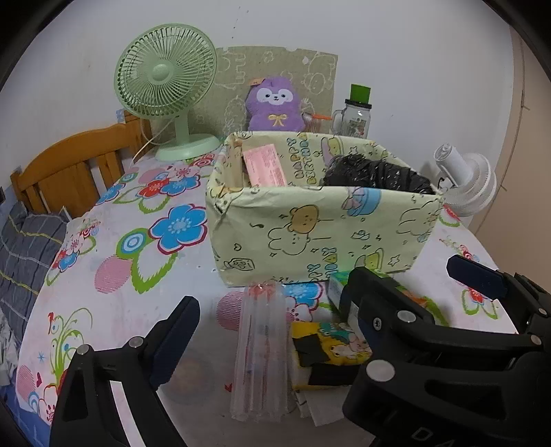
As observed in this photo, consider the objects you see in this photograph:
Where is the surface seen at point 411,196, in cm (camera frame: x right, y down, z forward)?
(10.2, -3.3, 13.6)

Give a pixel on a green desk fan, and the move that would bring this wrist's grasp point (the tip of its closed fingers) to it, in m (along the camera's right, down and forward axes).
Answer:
(165, 79), offset (-0.209, -0.335, 0.137)

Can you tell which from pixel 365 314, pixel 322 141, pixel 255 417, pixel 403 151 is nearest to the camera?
pixel 365 314

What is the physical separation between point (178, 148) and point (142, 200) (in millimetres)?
205

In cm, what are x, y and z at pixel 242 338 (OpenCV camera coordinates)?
(-2.4, 6.8, 13.4)

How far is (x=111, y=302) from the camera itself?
0.527 ft

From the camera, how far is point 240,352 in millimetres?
127

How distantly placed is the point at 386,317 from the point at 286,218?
87 mm

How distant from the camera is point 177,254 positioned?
216 millimetres

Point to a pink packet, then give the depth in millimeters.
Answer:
[265,167], 236 millimeters

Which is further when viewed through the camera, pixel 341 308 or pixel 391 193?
pixel 341 308

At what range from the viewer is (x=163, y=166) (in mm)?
401

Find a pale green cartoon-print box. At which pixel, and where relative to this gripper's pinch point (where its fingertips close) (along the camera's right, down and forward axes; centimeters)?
(310,227), offset (2.2, -4.4, 1.3)

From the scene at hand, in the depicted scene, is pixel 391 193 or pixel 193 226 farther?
pixel 193 226

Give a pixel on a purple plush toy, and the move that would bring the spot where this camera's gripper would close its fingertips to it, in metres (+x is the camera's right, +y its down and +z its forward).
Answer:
(276, 107), offset (-0.004, -0.356, 0.308)

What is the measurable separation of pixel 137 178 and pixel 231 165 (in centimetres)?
30.8

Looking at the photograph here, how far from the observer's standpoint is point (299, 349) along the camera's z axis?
117mm

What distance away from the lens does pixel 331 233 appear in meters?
0.150

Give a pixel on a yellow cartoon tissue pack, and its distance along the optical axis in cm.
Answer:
(331, 344), 12.2 cm

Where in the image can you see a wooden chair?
(69,165)

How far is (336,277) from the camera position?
0.172 m

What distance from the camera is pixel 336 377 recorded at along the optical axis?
101mm

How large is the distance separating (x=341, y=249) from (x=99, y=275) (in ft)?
0.866
